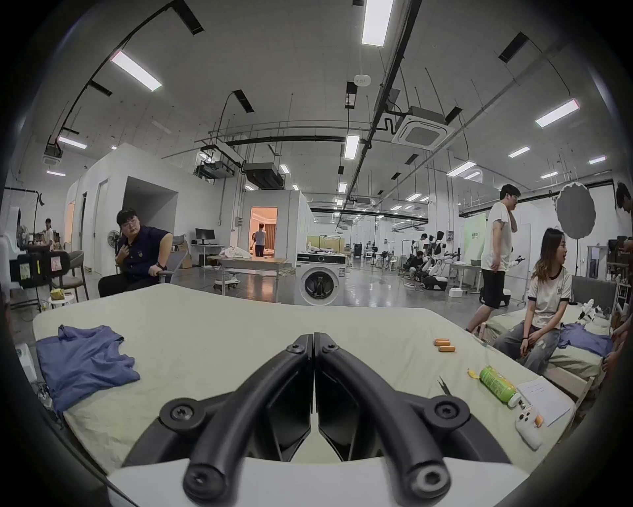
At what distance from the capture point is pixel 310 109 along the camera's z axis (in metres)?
4.894

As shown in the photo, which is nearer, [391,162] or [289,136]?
[289,136]

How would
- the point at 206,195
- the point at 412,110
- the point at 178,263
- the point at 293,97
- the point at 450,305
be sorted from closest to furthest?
the point at 178,263 < the point at 412,110 < the point at 450,305 < the point at 293,97 < the point at 206,195

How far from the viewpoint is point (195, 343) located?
0.530 meters

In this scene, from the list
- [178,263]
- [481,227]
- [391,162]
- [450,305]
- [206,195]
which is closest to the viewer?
[178,263]

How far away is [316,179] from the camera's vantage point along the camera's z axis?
29.201 feet

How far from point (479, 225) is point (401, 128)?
11.107ft

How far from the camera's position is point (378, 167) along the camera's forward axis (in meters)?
8.467

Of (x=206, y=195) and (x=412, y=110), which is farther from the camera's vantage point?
(x=206, y=195)

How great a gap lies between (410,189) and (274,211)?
21.949 ft

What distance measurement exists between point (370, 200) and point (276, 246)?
4.789 m

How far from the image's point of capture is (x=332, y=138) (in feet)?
14.158

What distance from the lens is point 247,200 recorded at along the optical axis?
718.5 centimetres

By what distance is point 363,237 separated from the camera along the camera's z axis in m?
8.413

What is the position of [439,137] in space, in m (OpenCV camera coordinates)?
(2.469, -2.334, 2.752)

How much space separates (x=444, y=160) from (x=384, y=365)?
856.6 cm

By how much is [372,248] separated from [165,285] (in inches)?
313.95

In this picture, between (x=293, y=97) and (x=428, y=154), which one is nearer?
(x=293, y=97)

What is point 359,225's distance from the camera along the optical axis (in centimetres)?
850.3

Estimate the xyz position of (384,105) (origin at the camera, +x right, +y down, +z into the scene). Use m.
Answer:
(1.246, -2.731, 2.599)

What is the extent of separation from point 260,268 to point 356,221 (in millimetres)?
6962

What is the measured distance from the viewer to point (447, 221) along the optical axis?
6.018 m

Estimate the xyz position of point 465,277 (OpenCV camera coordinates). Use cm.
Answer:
(470.3, 74.4, 472.3)
